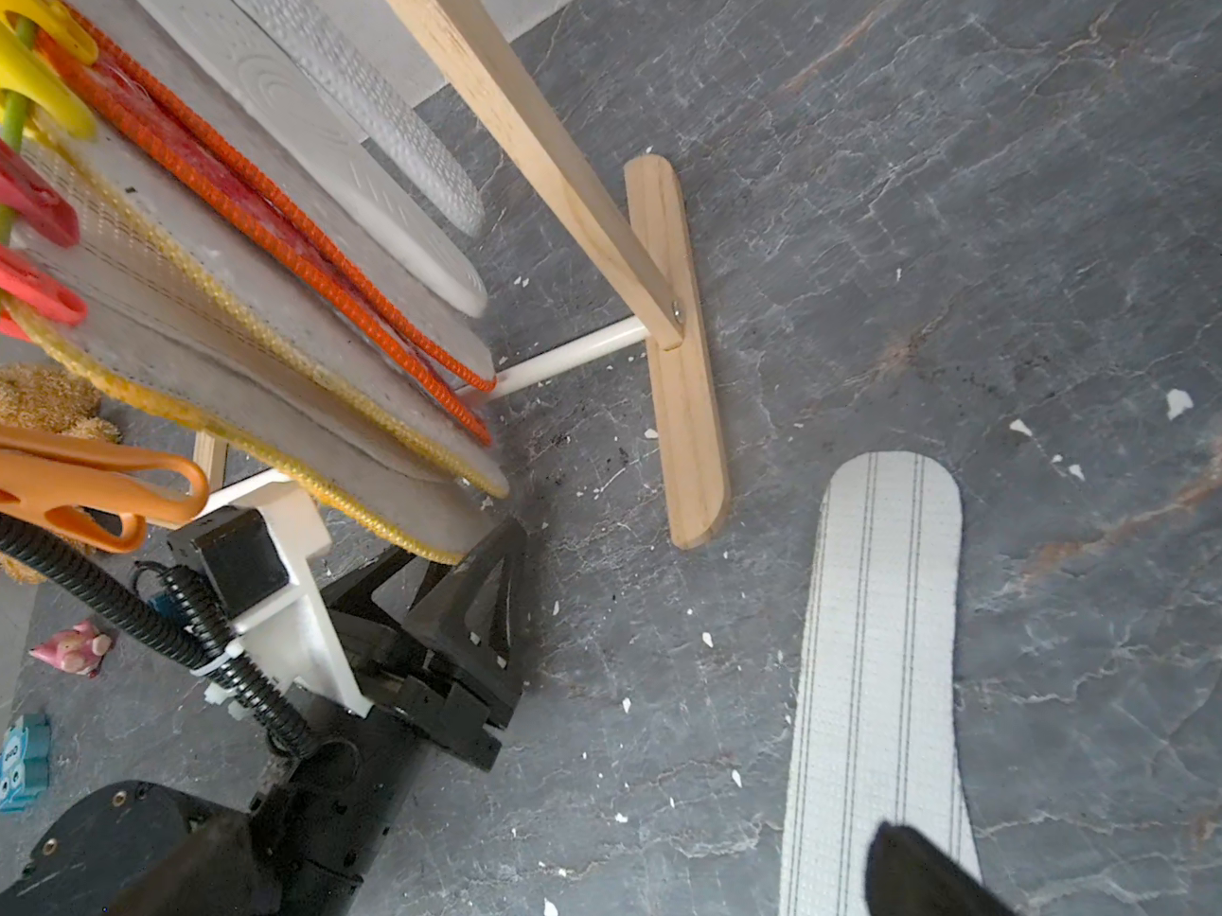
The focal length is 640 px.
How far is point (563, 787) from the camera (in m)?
0.32
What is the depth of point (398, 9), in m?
0.18
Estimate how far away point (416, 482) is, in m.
0.30
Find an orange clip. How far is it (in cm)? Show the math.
Location: (36, 474)
Opposite edges: (39, 524), (55, 434)
Size in the image = sqrt((55 - 39)^2 + (524 - 434)^2) = 91 px
True size ≈ 2.0 cm
Distance from the camera = focal length * true size / size in the image = 640 * 2.0 / 91 = 14.1 cm
